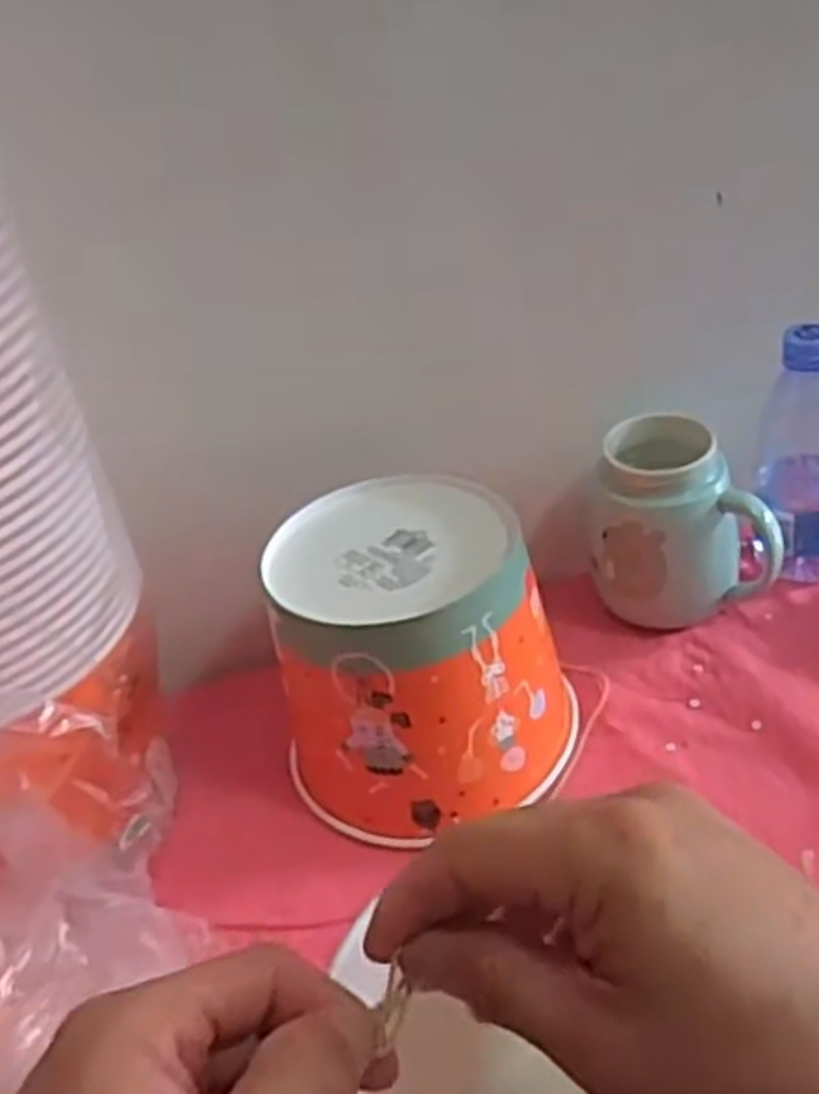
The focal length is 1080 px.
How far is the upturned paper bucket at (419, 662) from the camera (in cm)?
57.0
